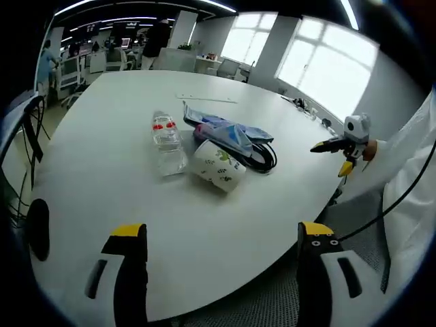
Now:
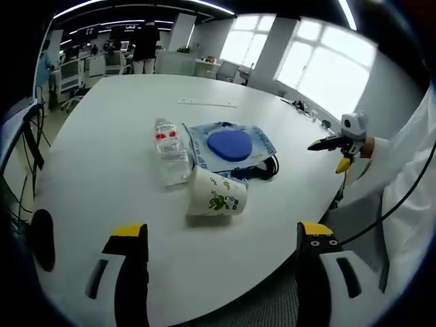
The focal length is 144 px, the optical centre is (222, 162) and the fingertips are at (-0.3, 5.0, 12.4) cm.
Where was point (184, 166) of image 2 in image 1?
[180, 156]
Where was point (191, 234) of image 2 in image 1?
[189, 224]
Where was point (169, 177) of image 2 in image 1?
[166, 167]
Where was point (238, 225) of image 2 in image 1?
[235, 215]
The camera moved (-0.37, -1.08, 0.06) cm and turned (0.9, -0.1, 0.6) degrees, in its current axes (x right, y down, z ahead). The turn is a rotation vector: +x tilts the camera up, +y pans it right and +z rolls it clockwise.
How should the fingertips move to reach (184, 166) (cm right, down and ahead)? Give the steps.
Match in image 1: (180, 156)
Lens distortion: small
Corrected for the turn = (180, 156) rotated by (-0.9, 0.1, -0.6) degrees = (180, 159)
Shift in y = 159 - 166 = -7 px, too small to triangulate
Depth ≈ 24.4 cm
Right of the camera = (x - centre x) × depth / focal length = (184 - 222) × 24.4 / 144 = -6.4 cm
Down from the camera = (y - centre y) × depth / focal length = (166 - 162) × 24.4 / 144 = 0.7 cm
Offset = (right, down, depth) - fingertips = (-6.4, 0.7, 24.4) - (-0.3, 5.0, 12.4) = (-6.1, -4.3, 12.0) cm
Would the fingertips close on that exact spot? no
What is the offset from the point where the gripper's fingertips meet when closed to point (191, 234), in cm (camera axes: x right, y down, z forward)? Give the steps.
Match in image 1: (189, 224)
Lens distortion: too large to triangulate
Depth ≈ 18.8 cm
Right of the camera ≈ -4.6 cm
Down from the camera ≈ 10.6 cm
Offset = (right, down, depth) - fingertips = (-4.6, 10.6, 18.8) - (-0.3, 5.0, 12.4) = (-4.3, 5.6, 6.4) cm
Would the fingertips close on that exact spot? no
